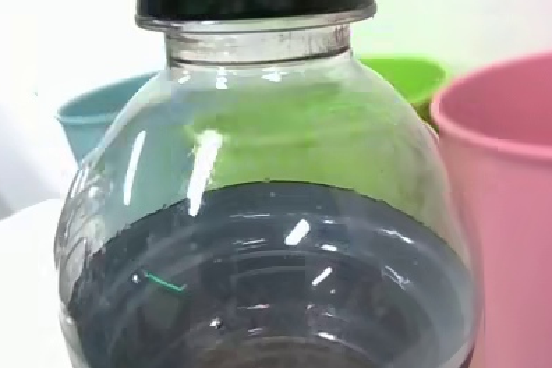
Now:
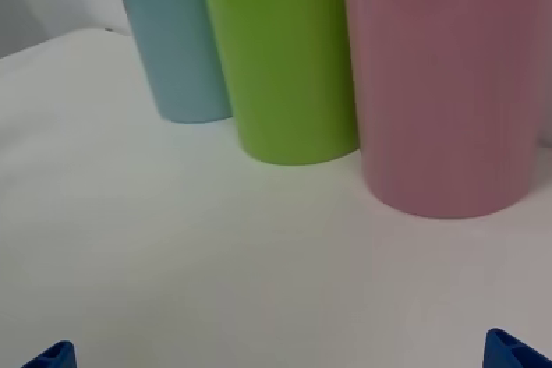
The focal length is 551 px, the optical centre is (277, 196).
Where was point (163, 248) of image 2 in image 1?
out of view
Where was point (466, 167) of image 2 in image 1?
out of view
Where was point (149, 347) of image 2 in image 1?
out of view
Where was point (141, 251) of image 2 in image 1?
out of view
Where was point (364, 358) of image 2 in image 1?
out of view
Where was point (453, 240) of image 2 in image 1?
out of view
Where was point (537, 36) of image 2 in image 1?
out of view
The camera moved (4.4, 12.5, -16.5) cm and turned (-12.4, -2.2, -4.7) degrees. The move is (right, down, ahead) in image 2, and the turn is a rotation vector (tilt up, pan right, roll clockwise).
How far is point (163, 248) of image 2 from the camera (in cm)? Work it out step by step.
Match in image 1: out of view, so can't triangulate
Estimated depth ≈ 46.7 cm
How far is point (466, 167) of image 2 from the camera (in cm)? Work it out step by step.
Match in image 1: out of view, so can't triangulate
Estimated depth ≈ 41.9 cm
